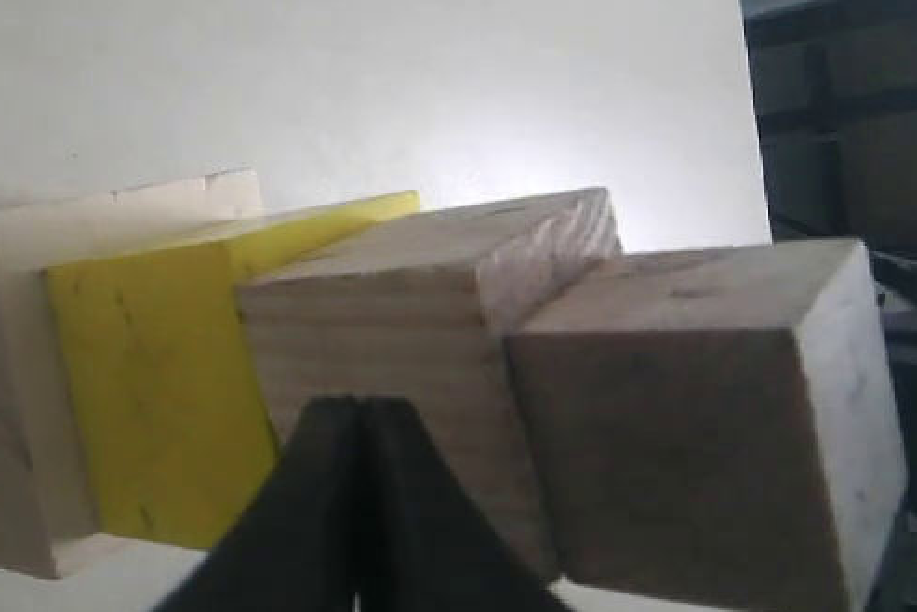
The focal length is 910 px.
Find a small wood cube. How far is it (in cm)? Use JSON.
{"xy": [404, 309], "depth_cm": 14.0}
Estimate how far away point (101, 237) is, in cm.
20.9
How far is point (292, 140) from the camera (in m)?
0.383
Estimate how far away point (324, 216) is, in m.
0.181
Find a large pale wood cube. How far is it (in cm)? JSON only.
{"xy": [705, 395], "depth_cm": 11.8}
